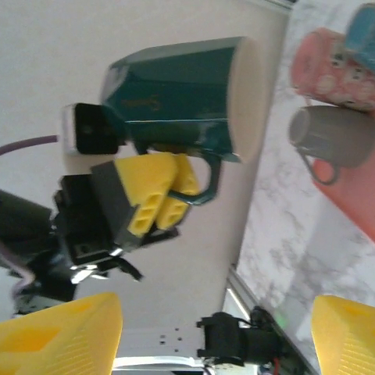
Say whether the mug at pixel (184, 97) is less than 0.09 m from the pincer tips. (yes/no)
No.
